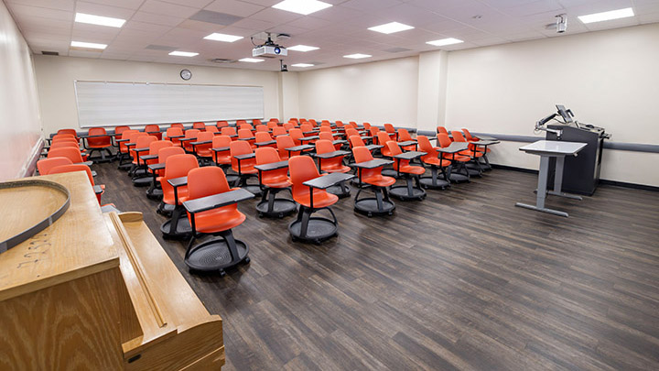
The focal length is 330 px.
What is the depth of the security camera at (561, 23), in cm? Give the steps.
Edges: (561, 14), (561, 33)
Actual span ≈ 29.4 cm
Span in the image = 33 - 14 = 19 px
Depth = focal length × actual span / span in the image = 330 × 29.4 / 19 = 510.6 cm
